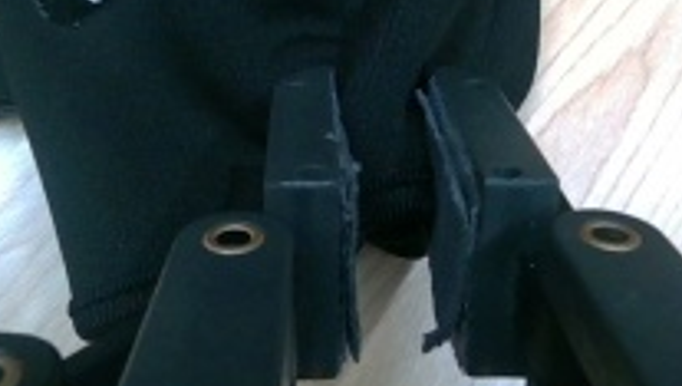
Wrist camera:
distance camera to the spot at pixel x=331, y=1: 105 millimetres
distance camera to the spot at pixel x=304, y=80: 99 millimetres
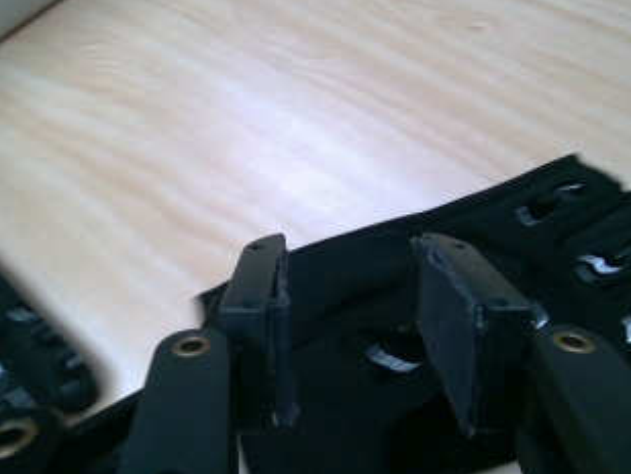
distance camera to the spot at pixel x=564, y=205: 182 millimetres
distance camera to the spot at pixel x=166, y=195: 221 millimetres
